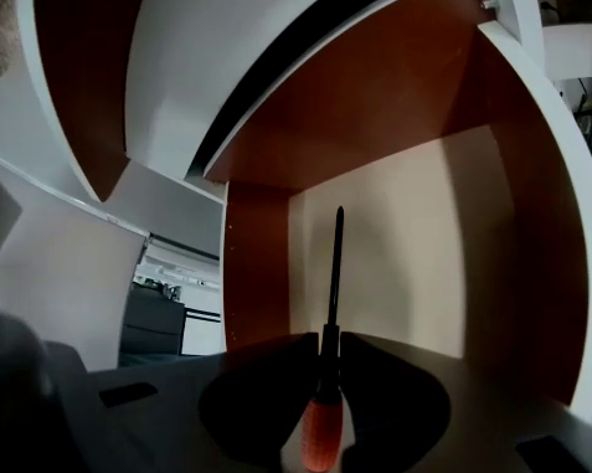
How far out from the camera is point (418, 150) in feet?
0.516

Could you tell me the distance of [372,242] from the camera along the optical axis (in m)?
0.193

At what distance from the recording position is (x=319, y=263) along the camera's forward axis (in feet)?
0.826

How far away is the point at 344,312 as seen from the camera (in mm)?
213

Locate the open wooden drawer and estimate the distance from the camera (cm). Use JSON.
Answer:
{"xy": [425, 241], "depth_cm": 15.0}

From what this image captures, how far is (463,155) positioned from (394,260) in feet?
0.405

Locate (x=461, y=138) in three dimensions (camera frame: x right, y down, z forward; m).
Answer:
(0.150, -0.095, 0.123)

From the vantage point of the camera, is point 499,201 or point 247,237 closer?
point 499,201

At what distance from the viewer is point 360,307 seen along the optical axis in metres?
0.197

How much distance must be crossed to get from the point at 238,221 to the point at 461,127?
0.280 meters

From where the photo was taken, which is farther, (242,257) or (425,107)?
(242,257)

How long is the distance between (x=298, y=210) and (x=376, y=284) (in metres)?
0.164

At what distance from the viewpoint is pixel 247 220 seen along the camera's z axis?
0.882 ft

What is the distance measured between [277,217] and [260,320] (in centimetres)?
15.4

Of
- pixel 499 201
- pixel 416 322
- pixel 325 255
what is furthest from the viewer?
pixel 325 255

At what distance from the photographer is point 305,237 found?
27.6cm

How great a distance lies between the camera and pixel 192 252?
0.602 metres

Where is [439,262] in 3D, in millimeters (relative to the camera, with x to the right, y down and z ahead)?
(129, 23, 137)
